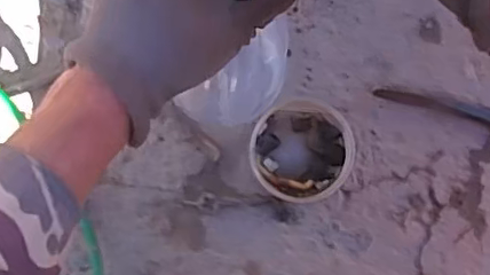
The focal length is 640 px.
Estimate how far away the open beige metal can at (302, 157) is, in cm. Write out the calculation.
Edge pixels: (247, 151), (356, 151)
True size ≈ 9.3 cm
Size in the image = 356 − 247 = 109 px
Distance from the camera = focal length × true size ÷ size in the image = 640 × 9.3 ÷ 109 = 54.6 cm
